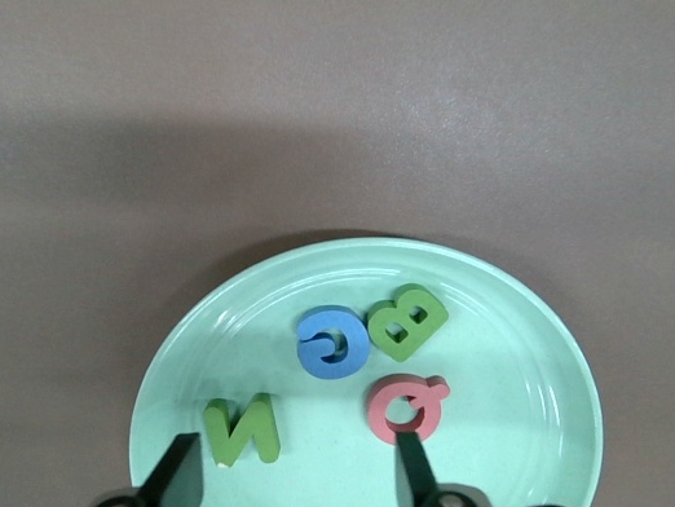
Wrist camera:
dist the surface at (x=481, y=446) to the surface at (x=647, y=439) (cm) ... 8.1
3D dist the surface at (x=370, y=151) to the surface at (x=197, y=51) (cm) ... 7.7
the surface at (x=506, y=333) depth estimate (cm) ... 20.9
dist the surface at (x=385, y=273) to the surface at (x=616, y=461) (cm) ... 14.9
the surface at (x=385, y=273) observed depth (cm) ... 20.4
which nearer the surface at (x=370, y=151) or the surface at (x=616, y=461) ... surface at (x=370, y=151)
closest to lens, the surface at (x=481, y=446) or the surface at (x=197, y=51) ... surface at (x=197, y=51)
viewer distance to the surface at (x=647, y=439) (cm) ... 23.3
